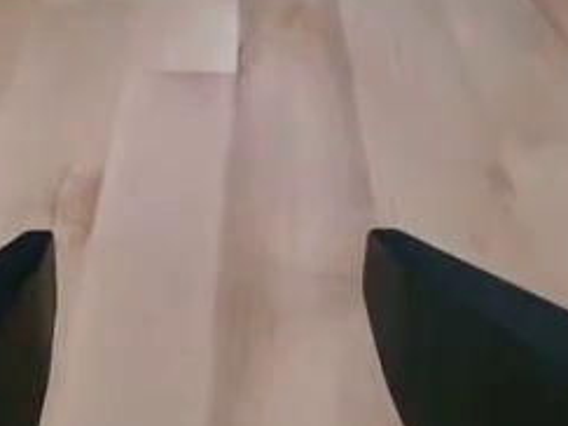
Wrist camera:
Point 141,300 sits 22.4 centimeters from the camera.
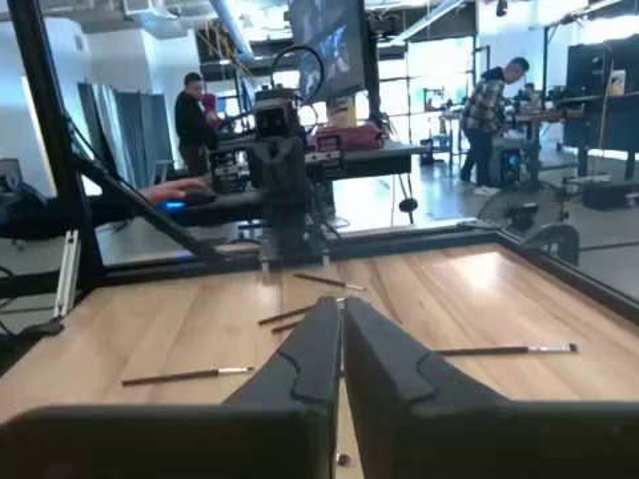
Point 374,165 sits 110.9 centimeters from the camera.
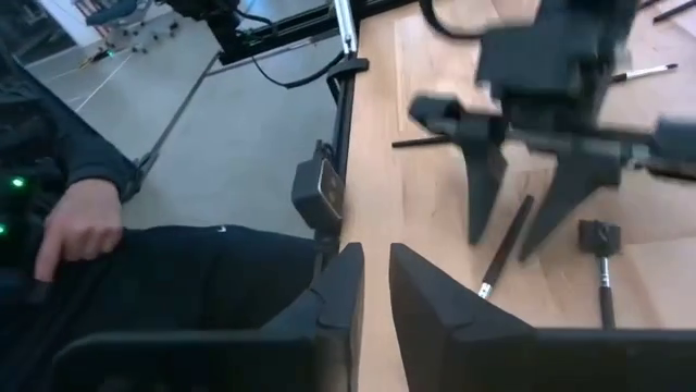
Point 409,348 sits 8.6 centimeters from the camera.
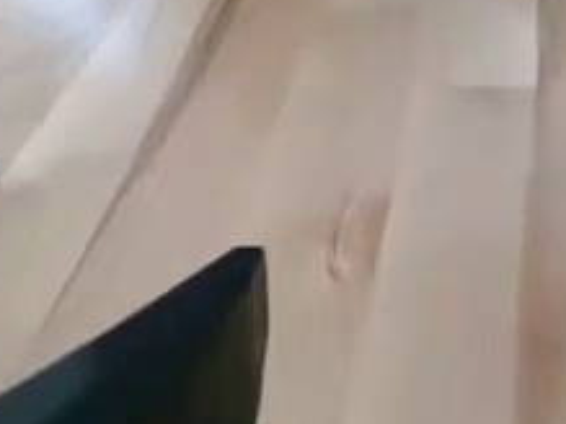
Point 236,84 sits 32.8 centimeters from the camera.
